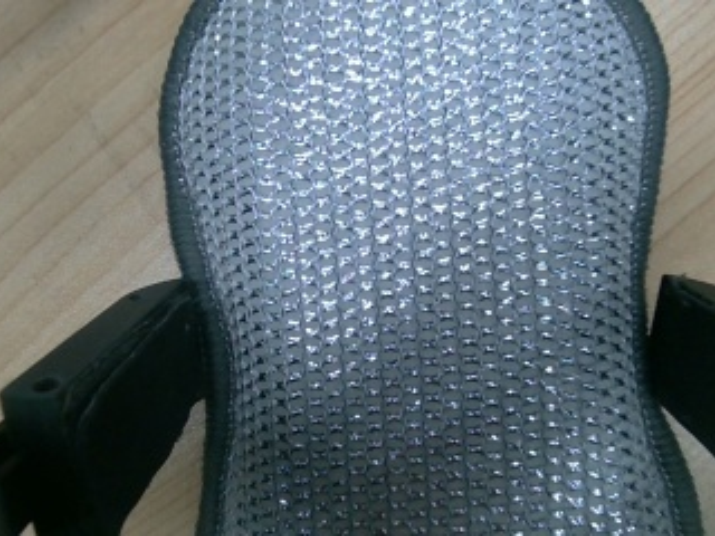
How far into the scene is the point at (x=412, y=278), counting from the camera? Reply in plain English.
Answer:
About 79 mm.
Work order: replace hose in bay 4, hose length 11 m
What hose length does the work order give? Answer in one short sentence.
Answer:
The hose length is 11 m.
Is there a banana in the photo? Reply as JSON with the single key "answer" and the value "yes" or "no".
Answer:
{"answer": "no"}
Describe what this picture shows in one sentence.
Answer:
A shiny grey mesh scrubbing pad with a dark stitched edge sits between two black gripper jaws above a light wooden surface.
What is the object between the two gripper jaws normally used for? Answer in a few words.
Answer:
Scrubbing dishes or surfaces
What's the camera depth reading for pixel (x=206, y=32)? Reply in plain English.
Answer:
Roughly 93 mm.
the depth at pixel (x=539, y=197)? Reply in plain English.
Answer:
Looks like 79 mm.
